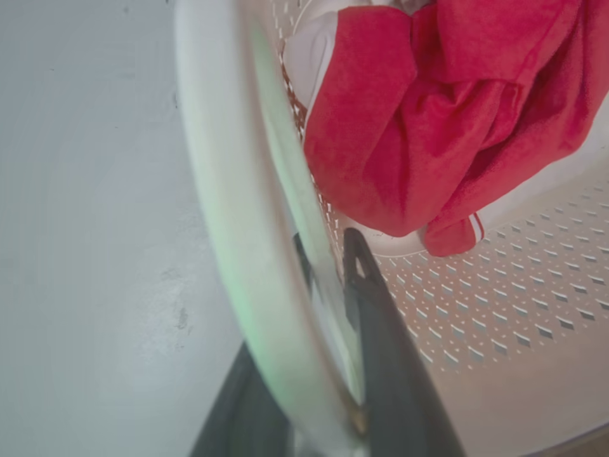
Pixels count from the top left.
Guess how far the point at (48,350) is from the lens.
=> Looks like 27.1 cm.
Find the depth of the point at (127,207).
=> Estimated at 23.2 cm.
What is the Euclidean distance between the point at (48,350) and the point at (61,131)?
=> Roughly 18.3 cm in a straight line.
